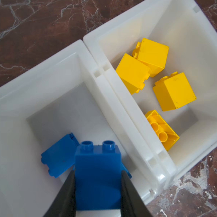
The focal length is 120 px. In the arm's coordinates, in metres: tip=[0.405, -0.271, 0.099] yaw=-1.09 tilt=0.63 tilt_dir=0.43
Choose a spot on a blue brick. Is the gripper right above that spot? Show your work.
Blue brick: pixel (98, 178)
Going straight down, the gripper lands at: (98, 178)
Gap right in the image: about 0.000 m
Gap up in the image: about 0.006 m
Image right, in the arm's axes = (cos(yaw), sin(yaw)) = (cos(-1.09), sin(-1.09)) = (0.462, -0.887)
Image up, in the arm's axes = (-sin(yaw), cos(yaw)) = (0.887, 0.462)
Move = gap right * image right + gap up * image up = 0.000 * (0.462, -0.887) + 0.006 * (0.887, 0.462) = (0.005, 0.003) m
Target = tip + move = (0.405, -0.271) + (0.005, 0.003) = (0.410, -0.268) m
Distance to move = sqrt(0.005^2 + 0.003^2) = 0.006 m
Lined up (within 0.02 m)? 0.006 < 0.02, so yes
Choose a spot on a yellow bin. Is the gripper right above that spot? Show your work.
Yellow bin: pixel (207, 56)
Going straight down, the gripper lands at: (98, 178)
Gap right in the image: about 0.121 m
Gap up in the image: about 0.107 m
Image right, in the arm's axes = (cos(yaw), sin(yaw)) = (cos(-1.09), sin(-1.09)) = (0.462, -0.887)
Image up, in the arm's axes = (-sin(yaw), cos(yaw)) = (0.887, 0.462)
Move = gap right * image right + gap up * image up = 0.121 * (0.462, -0.887) + 0.107 * (0.887, 0.462) = (0.151, -0.058) m
Target = tip + move = (0.405, -0.271) + (0.151, -0.058) = (0.556, -0.329) m
Distance to move = sqrt(0.151^2 + (-0.058)^2) = 0.162 m
Lined up (within 0.02 m)? 0.162 >= 0.02, so no
